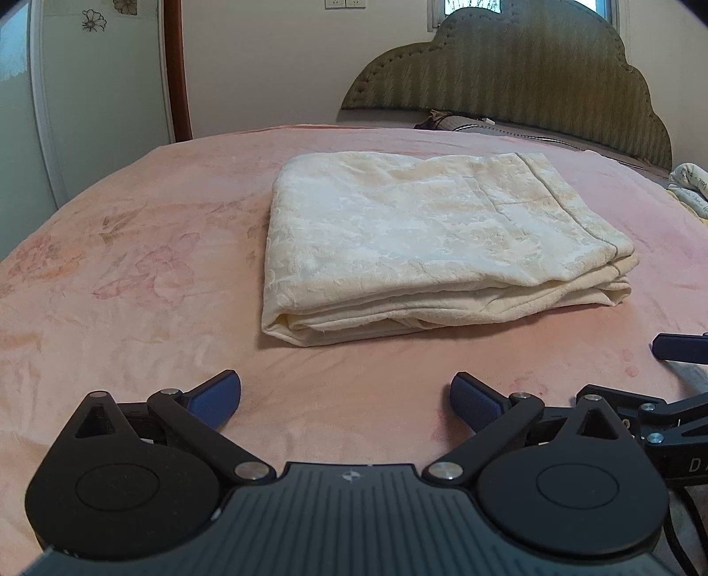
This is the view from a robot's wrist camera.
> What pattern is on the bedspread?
It has a faint floral pattern in a darker pink or reddish tone.
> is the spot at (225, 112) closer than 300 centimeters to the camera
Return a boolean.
true
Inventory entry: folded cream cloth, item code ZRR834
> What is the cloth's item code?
The cloth's item code is ZRR834.
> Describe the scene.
A folded cream-colored cloth lies on a bed with a pale pink bedspread. A black two-fingered gripper is open in the foreground, with part of another black device at the right. Behind the bed are a scalloped padded headboard, a pale wall and frosted panels on the left.
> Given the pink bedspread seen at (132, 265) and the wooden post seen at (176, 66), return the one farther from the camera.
It would be the wooden post.
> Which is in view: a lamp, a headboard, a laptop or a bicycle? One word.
Headboard
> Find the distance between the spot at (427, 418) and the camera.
The camera is 13.6 centimeters from the spot at (427, 418).
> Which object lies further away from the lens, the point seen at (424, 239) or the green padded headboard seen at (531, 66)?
the green padded headboard
